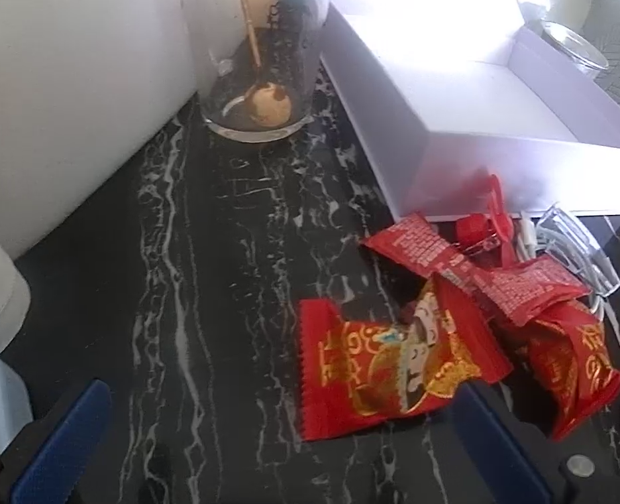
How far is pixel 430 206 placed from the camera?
0.682 ft

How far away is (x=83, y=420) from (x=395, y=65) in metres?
0.349

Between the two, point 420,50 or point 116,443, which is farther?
point 420,50

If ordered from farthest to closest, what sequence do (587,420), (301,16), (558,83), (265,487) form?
(558,83)
(301,16)
(587,420)
(265,487)

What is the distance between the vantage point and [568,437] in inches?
5.65

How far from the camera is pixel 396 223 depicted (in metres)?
0.199

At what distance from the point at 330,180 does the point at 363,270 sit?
2.49 inches

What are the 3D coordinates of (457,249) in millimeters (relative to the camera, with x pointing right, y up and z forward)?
(69, 1, 183)

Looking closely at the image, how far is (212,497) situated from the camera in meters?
0.122

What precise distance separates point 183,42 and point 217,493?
26.7cm

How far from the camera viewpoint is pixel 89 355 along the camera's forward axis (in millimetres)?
150

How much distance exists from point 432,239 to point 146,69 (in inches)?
7.58

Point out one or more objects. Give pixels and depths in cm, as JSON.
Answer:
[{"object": "white box", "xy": [490, 121], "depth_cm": 29.3}]

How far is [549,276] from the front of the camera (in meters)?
0.166

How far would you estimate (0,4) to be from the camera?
0.111 metres

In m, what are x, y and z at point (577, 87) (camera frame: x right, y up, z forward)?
(0.244, 0.147, 0.288)

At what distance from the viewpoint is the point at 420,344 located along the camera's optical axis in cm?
13.8

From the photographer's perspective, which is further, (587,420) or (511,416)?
(587,420)
